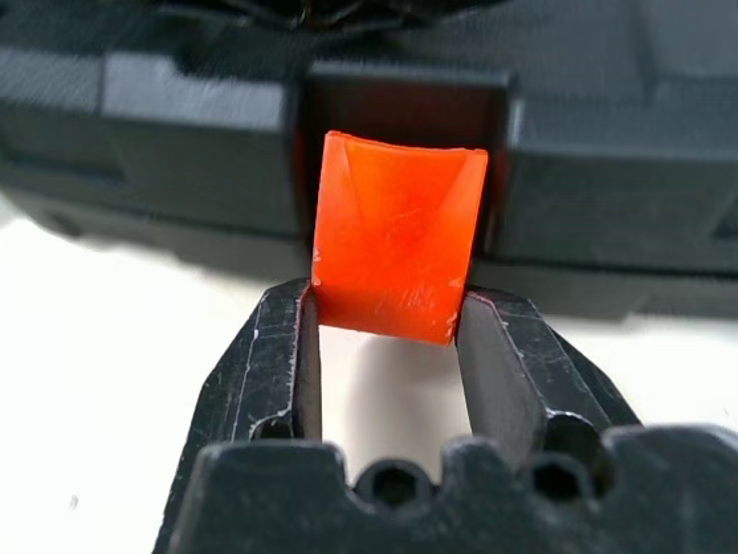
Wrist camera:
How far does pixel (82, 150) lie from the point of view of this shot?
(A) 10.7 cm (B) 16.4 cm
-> A
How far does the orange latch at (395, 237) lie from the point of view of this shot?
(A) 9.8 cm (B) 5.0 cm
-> A
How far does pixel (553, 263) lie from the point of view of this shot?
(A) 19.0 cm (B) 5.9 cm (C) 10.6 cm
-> C
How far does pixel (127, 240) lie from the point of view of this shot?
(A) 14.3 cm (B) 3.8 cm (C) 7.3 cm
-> A
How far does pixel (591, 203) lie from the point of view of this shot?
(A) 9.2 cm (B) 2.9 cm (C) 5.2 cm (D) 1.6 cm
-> A
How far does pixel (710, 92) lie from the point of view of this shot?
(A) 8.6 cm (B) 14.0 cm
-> A
